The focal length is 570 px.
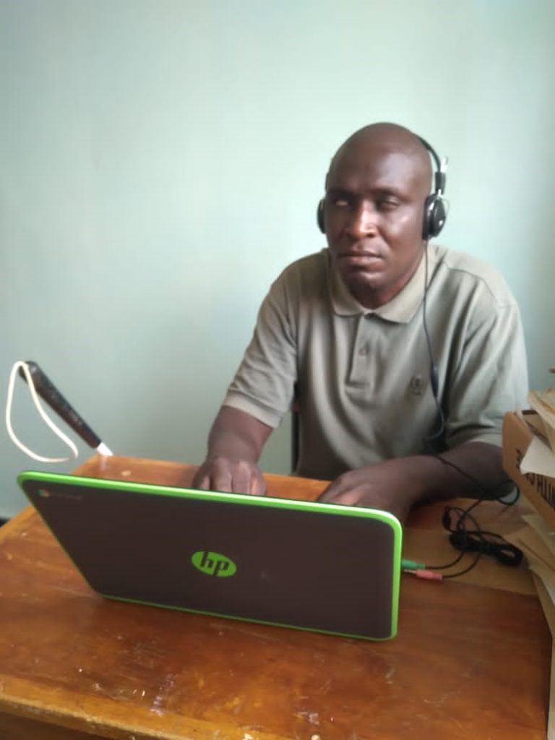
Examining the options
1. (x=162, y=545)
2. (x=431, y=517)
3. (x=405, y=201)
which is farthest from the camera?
(x=405, y=201)

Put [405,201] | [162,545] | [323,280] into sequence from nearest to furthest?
[162,545], [405,201], [323,280]

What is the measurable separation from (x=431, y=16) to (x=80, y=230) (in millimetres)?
1049

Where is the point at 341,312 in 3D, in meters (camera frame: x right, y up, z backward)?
(0.12, 0.11, -1.07)

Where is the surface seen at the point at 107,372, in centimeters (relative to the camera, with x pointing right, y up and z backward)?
(-53, -1, -177)

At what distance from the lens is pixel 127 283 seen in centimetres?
164

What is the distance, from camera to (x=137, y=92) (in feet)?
4.74

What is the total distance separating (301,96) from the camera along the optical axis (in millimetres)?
1355

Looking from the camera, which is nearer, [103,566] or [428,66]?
[103,566]

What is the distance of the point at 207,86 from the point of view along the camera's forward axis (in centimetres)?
140

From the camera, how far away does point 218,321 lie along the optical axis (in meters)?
1.61

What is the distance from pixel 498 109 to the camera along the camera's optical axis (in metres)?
1.26

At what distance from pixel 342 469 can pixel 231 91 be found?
95 cm

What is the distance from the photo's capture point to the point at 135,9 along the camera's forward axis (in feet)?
4.53

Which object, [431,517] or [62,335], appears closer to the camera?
[431,517]

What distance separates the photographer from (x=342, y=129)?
1366 millimetres

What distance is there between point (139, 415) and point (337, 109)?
1.06 meters

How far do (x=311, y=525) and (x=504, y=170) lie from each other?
1134 millimetres

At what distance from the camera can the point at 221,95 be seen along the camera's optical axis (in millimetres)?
1397

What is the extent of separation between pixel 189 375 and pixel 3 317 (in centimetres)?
64

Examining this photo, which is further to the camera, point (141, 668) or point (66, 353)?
point (66, 353)

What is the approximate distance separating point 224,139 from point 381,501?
1063 millimetres

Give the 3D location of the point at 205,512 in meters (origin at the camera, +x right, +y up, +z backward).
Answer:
(-0.06, -0.12, -0.48)
